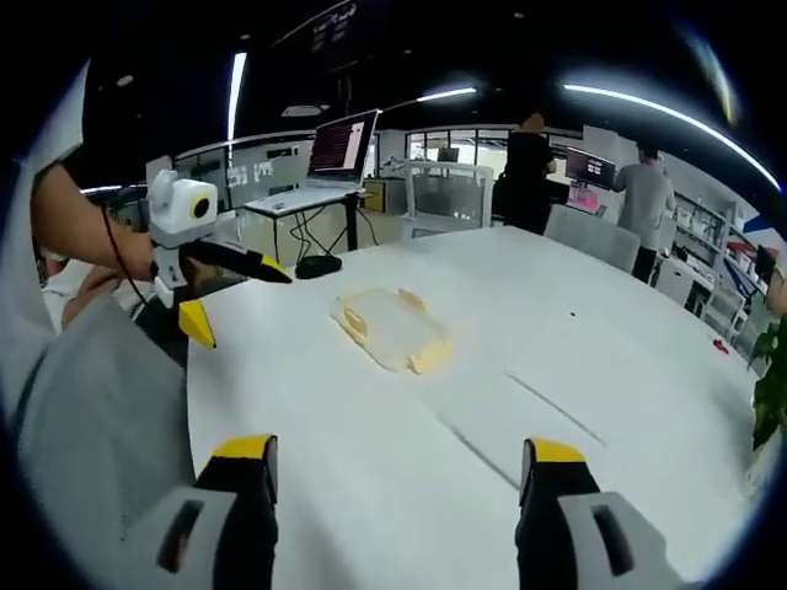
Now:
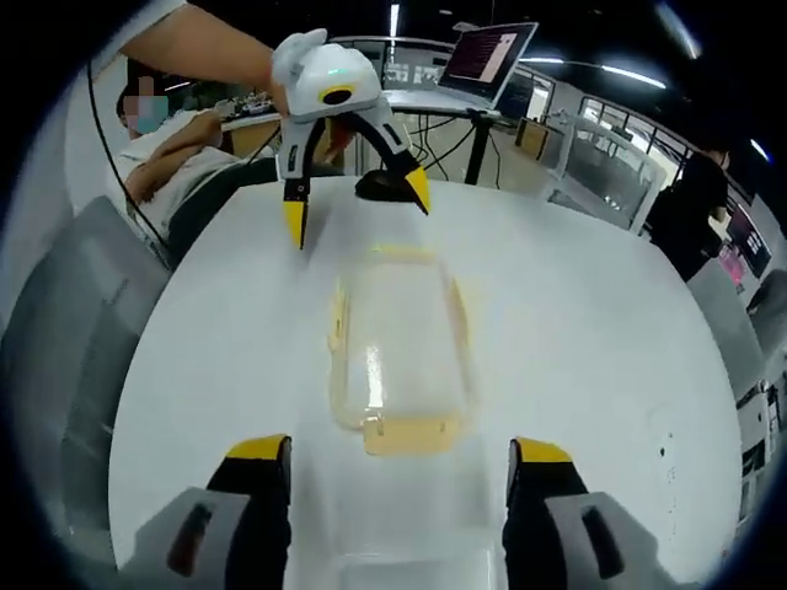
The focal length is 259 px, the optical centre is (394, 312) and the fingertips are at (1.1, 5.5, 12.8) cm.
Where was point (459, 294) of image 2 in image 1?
[408, 292]
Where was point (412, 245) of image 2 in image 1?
[358, 289]
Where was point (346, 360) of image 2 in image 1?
[374, 342]
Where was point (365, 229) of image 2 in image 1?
[323, 291]
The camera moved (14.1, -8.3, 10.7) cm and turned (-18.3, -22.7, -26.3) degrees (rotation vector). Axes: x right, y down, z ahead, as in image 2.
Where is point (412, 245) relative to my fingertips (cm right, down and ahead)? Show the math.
In image 1: (358, 289)
Lens distortion: small
Corrected for the turn = (358, 289) rotated by (18.3, 22.7, 26.3) degrees = (498, 209)
Disparity in x = 498 - 412 = 86 px
Pixels from centre = 498 - 394 = 104 px
Depth = (focal length × move right - pixels from centre × move ahead) / disparity = (259 × 14.1 - 104 × 10.7) / 86 = (3651.9 - 1112.8) / 86 = 2539.1 / 86 = 29.5 cm
Right of the camera ≈ 2.1 cm
Down from the camera ≈ -7.9 cm
From the fingertips = (right, down, depth) - fingertips = (2.1, -7.9, 29.5) - (1.1, 5.5, 12.8) = (1.0, -13.4, 16.7) cm
Between the fingers? no
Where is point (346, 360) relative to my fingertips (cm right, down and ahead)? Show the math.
In image 1: (374, 342)
Lens distortion: small
Corrected for the turn = (374, 342) rotated by (18.3, 22.7, 26.3) degrees = (485, 272)
Disparity in x = 485 - 346 = 139 px
Pixels from centre = 485 - 394 = 91 px
Depth = (focal length × move right - pixels from centre × move ahead) / disparity = (259 × 14.1 - 91 × 10.7) / 139 = (3651.9 - 973.7) / 139 = 2678.2 / 139 = 19.3 cm
Right of the camera ≈ -3.7 cm
Down from the camera ≈ 3.7 cm
From the fingertips = (right, down, depth) - fingertips = (-3.7, 3.7, 19.3) - (1.1, 5.5, 12.8) = (-4.8, -1.8, 6.5) cm
Between the fingers? no
